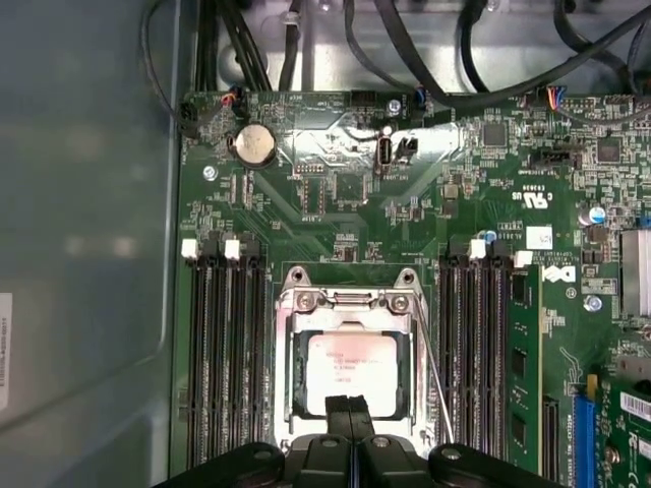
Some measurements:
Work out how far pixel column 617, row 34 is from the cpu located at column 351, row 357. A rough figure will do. approx. 8 inches
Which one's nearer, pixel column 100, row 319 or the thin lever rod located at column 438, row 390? pixel column 100, row 319
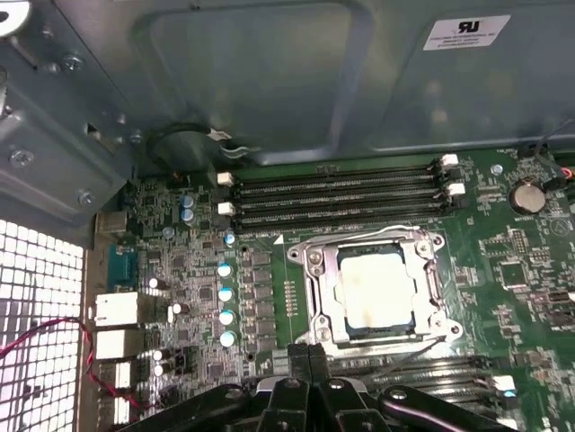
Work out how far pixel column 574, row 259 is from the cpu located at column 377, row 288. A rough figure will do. approx. 5 inches
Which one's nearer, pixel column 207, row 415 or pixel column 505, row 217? pixel column 207, row 415
